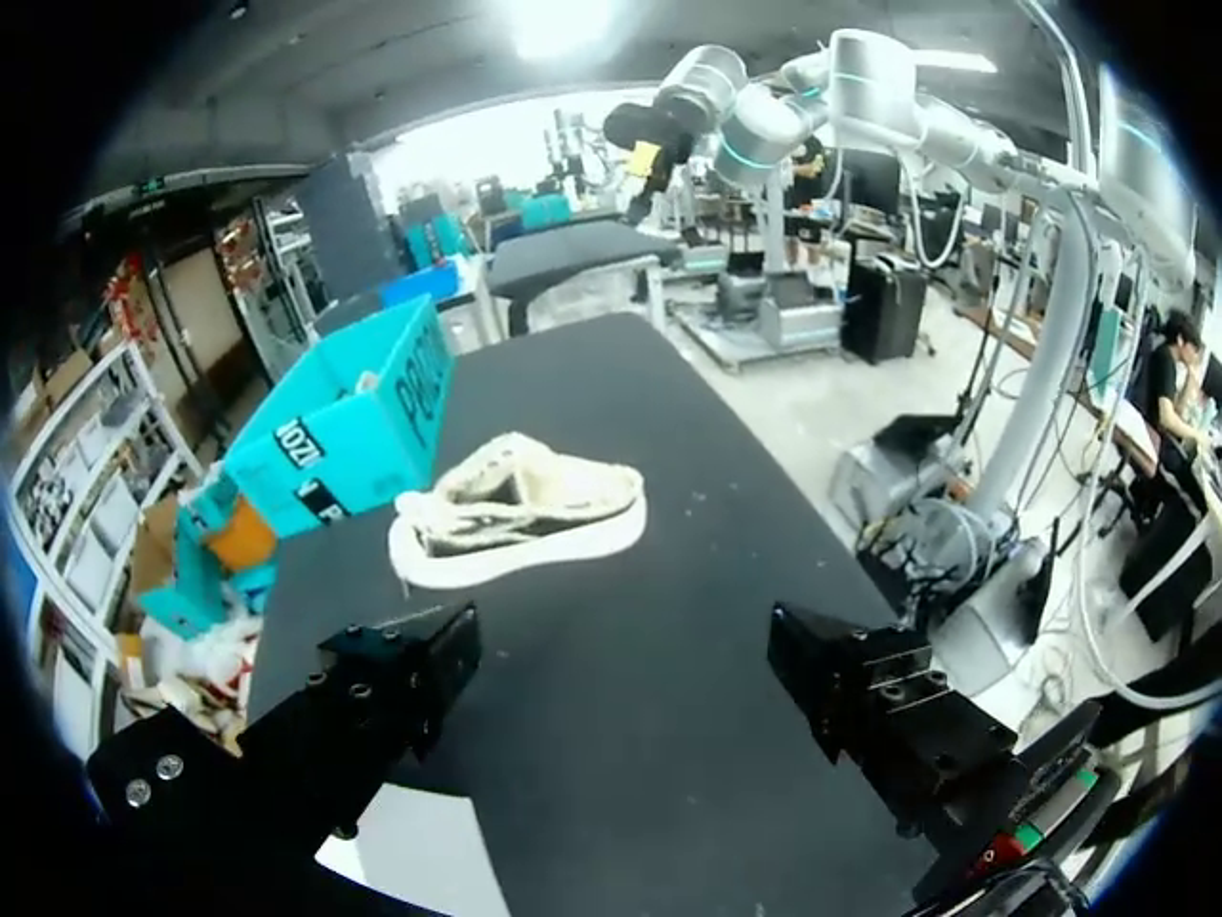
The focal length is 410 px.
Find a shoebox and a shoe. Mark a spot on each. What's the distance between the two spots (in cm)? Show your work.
Shoebox: at (340, 438), depth: about 38.8 cm
Shoe: at (461, 545), depth: about 33.6 cm
Difference in the image plane: about 21.3 cm
Depth difference = 38.8 - 33.6 = 5.2 cm
Straight-line distance = sqrt(difference in the image plane^2 + depth difference^2) = sqrt(21.3^2 + 5.2^2) = 21.9 cm
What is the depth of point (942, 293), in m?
2.791
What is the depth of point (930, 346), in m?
1.960
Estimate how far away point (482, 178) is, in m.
3.799
